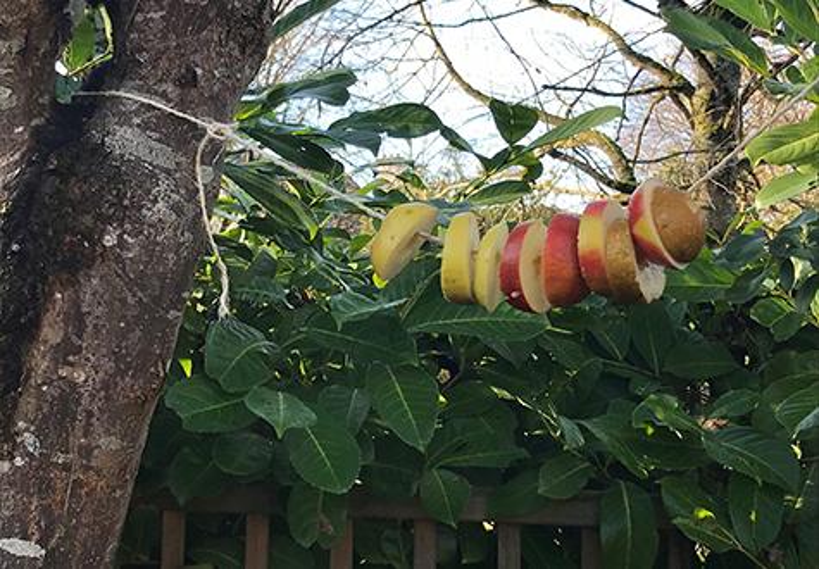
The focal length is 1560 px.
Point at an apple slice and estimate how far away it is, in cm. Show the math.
Position in the image: (525, 268)
Endpoints: (525, 223), (525, 309)
Size in pixels = 309 − 223 = 86 px
True size ≈ 6.4 cm
Depth = focal length × true size / size in pixels = 1560 × 6.4 / 86 = 116.1 cm
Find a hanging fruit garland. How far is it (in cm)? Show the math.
Position in the image: (554, 252)
Endpoints: (371, 259), (702, 242)
Size in pixels = √((702 − 371)² + (259 − 242)²) = 331 px
True size ≈ 24.3 cm
Depth = focal length × true size / size in pixels = 1560 × 24.3 / 331 = 114.5 cm
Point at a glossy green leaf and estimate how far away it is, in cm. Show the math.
Position in the image: (368, 340)
Endpoints: (307, 333), (414, 347)
Size in pixels = √((414 − 307)² + (347 − 333)²) = 108 px
True size ≈ 11.1 cm
Depth = focal length × true size / size in pixels = 1560 × 11.1 / 108 = 160.3 cm
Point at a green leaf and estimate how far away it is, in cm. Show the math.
Position in the image: (471, 319)
Endpoints: (409, 311), (545, 328)
Size in pixels = √((545 − 409)² + (328 − 311)²) = 137 px
True size ≈ 14.0 cm
Depth = focal length × true size / size in pixels = 1560 × 14.0 / 137 = 159.4 cm
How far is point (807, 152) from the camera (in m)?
1.560
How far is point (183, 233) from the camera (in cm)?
130.8
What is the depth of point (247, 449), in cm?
158.9
